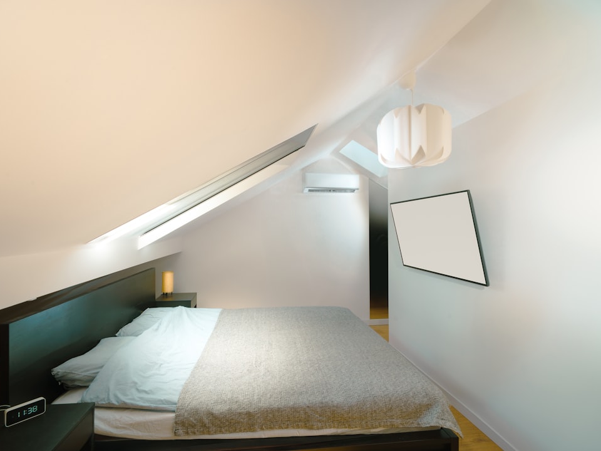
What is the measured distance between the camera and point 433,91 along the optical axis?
2.61m

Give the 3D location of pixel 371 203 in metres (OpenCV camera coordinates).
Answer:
(1.15, -0.35, 5.16)

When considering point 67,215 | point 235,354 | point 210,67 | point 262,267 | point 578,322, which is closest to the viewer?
point 210,67

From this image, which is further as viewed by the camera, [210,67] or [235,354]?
[235,354]

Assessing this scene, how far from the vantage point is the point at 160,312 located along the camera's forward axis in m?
2.97

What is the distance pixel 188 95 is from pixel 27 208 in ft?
2.27

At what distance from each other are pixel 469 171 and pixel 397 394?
183 centimetres

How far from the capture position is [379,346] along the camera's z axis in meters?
2.48

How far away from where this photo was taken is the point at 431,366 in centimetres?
316

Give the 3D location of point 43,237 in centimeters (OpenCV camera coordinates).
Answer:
(-111, 5, 131)

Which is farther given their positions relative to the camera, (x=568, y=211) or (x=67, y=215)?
(x=568, y=211)

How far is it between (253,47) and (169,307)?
311 cm

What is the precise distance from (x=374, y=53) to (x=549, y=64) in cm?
131

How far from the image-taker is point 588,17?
1592 millimetres

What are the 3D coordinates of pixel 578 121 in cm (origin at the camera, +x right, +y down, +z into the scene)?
(153, -57, 179)

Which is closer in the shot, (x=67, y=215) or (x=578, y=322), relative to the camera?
(x=67, y=215)

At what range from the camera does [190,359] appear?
211 centimetres

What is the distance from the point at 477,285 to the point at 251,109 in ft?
7.70

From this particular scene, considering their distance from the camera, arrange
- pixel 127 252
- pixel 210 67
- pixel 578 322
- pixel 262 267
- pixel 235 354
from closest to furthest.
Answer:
pixel 210 67
pixel 578 322
pixel 235 354
pixel 127 252
pixel 262 267

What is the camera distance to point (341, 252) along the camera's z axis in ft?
16.3

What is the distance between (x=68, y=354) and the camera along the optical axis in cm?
188

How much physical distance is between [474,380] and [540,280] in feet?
3.48

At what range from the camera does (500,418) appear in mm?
2291
